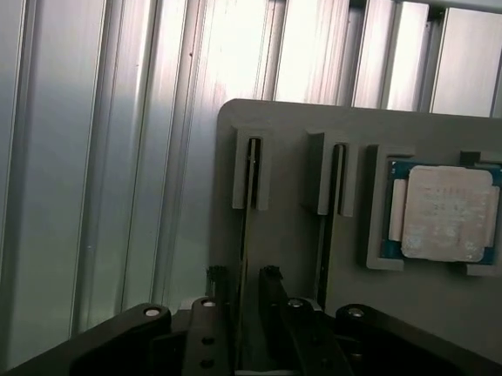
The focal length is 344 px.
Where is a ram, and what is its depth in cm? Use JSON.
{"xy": [246, 224], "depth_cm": 15.1}
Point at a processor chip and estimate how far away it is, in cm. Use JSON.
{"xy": [445, 211], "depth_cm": 15.3}
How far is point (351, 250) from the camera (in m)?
0.17
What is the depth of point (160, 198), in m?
0.17
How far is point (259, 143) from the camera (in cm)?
14.5
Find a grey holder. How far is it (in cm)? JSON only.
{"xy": [285, 132], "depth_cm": 16.6}
